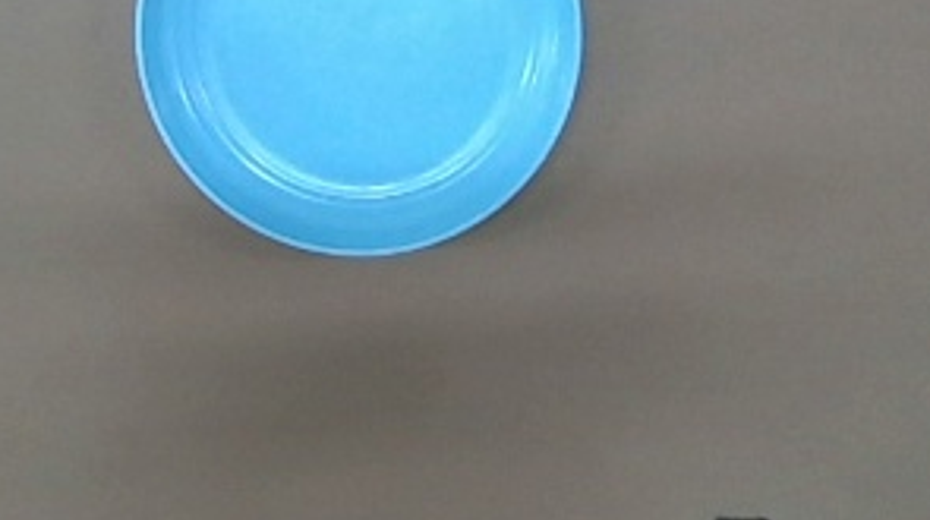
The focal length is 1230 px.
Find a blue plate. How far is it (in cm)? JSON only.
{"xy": [354, 11], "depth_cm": 55.6}
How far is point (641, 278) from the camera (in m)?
0.581
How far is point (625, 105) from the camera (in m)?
0.569
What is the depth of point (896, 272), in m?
0.582
